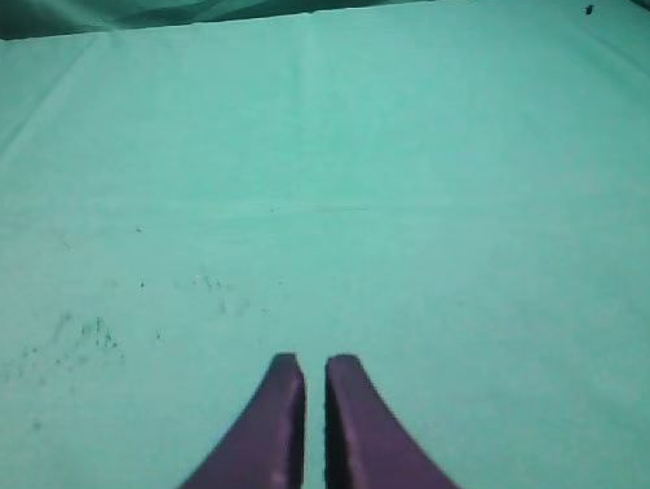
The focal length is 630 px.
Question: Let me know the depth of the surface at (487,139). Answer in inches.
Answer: The camera is 17.1 in from the surface at (487,139).

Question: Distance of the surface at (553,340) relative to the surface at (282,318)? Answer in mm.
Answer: 128 mm

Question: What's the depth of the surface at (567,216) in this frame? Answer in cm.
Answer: It's 36.2 cm away.

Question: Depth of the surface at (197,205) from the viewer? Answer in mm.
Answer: That's 406 mm.

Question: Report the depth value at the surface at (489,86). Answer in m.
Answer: About 0.495 m from the camera.

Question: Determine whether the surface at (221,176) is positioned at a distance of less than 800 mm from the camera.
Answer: Yes.

